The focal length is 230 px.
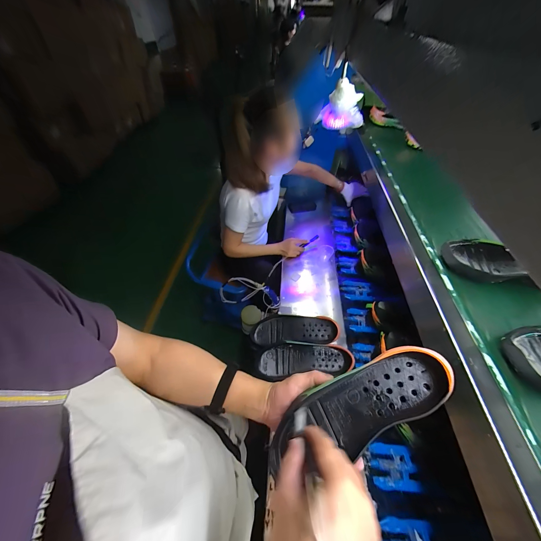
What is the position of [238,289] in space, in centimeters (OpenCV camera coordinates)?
(-17.1, 10.5, 123.9)

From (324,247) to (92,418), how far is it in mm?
967

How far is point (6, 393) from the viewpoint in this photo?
0.507ft

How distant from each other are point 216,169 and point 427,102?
1504 mm

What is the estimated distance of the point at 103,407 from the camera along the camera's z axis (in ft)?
0.684

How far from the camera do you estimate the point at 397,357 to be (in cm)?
34.3

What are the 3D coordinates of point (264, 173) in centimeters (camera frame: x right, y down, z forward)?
(-2.0, -35.2, 82.8)

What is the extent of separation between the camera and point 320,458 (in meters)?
0.220

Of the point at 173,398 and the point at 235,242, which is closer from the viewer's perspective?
the point at 173,398

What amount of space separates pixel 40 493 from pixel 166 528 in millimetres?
88

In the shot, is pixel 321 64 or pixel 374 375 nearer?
pixel 374 375

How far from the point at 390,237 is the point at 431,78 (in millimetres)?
613

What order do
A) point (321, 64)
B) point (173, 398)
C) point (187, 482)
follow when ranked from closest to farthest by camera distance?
point (187, 482) < point (173, 398) < point (321, 64)

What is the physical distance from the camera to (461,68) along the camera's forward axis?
0.896 meters

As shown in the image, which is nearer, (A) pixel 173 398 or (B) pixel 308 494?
(B) pixel 308 494

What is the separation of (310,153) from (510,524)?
148.2 cm

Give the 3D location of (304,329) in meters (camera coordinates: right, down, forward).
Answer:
(0.110, 0.191, 0.738)

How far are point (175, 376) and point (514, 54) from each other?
5.100ft

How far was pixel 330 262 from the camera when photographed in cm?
102.9

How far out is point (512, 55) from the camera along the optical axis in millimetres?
878

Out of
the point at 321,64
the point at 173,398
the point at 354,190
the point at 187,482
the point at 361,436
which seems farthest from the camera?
the point at 354,190

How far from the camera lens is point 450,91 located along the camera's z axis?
3.033ft

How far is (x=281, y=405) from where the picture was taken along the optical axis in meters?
0.372
